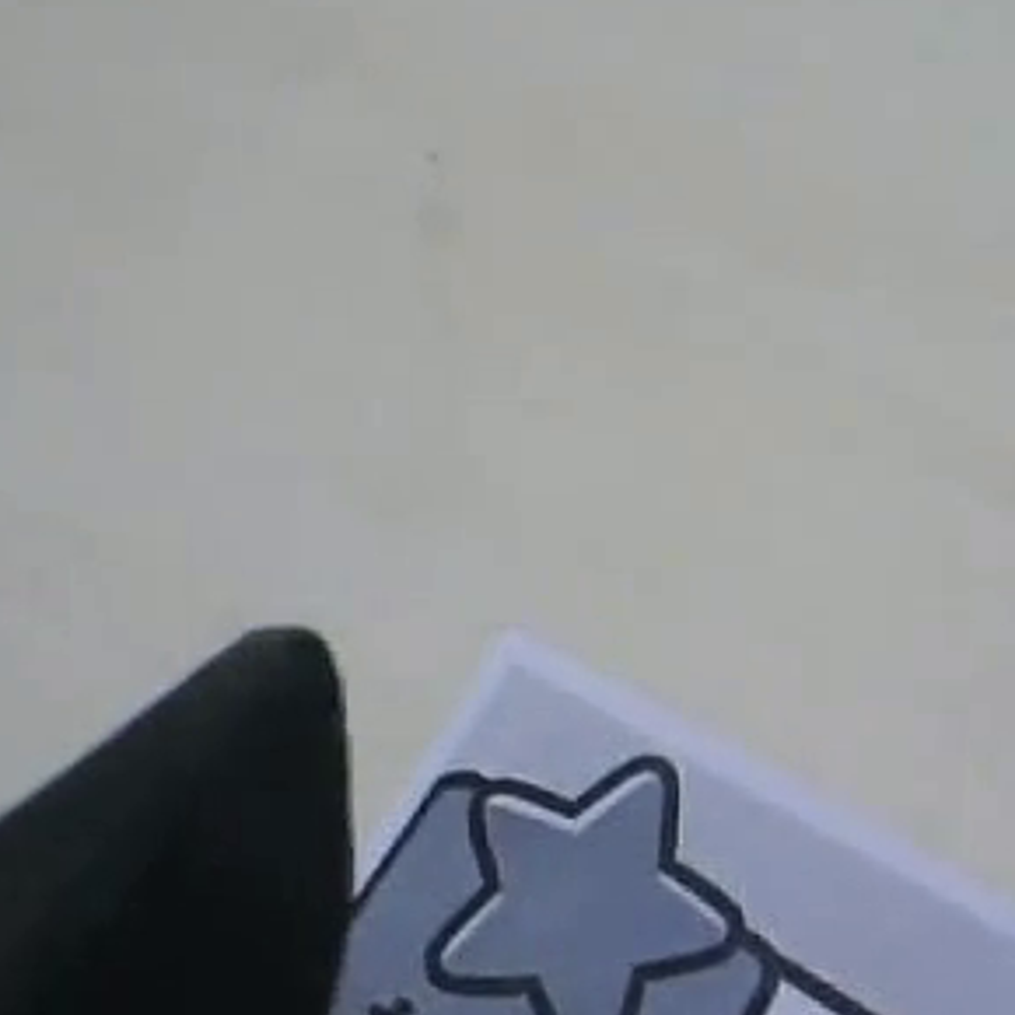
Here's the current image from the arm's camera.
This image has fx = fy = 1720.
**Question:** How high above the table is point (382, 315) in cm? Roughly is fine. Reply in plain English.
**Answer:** Relative to the table, the height of point (382, 315) is 0 centimetres.

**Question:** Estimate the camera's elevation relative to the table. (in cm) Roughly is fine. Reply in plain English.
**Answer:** The camera is 22 centimetres above the table.

